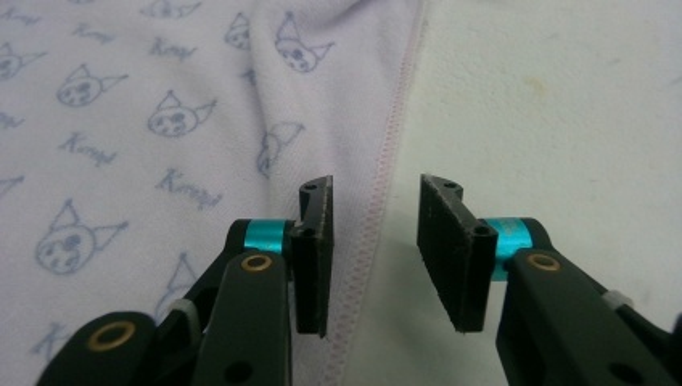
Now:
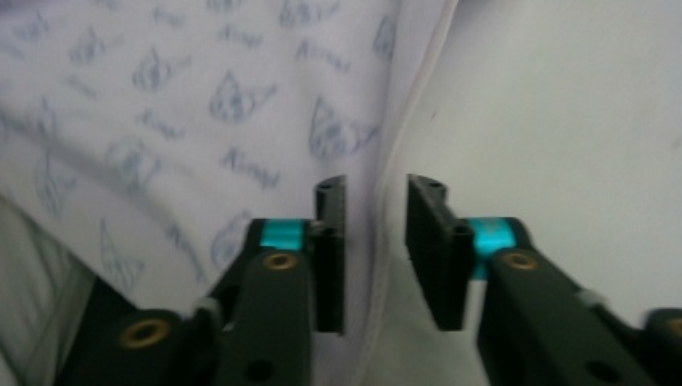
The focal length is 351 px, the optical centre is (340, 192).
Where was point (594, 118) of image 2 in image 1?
hidden
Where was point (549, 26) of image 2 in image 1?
[497, 127]
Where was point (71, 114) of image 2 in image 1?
out of view
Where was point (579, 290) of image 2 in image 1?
on the gripper
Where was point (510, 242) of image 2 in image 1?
on the gripper
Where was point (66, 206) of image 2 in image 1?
out of view
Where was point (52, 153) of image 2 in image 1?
out of view
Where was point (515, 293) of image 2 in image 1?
on the gripper
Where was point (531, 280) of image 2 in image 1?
on the gripper
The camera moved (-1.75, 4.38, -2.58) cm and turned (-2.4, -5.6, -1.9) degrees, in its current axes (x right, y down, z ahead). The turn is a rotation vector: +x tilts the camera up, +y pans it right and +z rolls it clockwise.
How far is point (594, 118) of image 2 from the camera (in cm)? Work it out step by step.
In image 1: hidden, so can't triangulate
Depth ≈ 12.6 cm
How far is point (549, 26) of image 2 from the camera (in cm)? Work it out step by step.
In image 1: (497, 127)
Lens distortion: small
Without the rotation = (497, 127) rotated by (2.4, 5.6, 1.9) degrees = (544, 114)
Shift in y = 114 - 26 = 88 px
Pixels from centre = 114 - 192 = -78 px
Depth = (focal length * move down - pixels from centre * move ahead) / shift = (351 * 4.38 - (-78) * (-2.58)) / 88 = (1537.38 - 201.24) / 88 = 1336.14 / 88 = 15.2 cm
